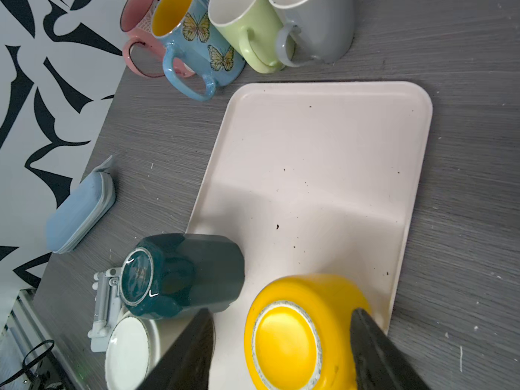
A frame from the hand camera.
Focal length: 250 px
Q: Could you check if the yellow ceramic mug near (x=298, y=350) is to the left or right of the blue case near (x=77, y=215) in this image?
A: Right
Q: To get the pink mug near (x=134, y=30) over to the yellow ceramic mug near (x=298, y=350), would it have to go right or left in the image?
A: Right
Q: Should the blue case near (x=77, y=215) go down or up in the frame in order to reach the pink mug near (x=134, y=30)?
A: Up
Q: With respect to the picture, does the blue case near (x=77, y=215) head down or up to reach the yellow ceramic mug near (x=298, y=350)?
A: Down
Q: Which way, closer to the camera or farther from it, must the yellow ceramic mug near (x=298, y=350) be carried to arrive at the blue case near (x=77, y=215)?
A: Farther
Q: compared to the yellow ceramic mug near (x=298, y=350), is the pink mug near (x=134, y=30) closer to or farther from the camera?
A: Farther
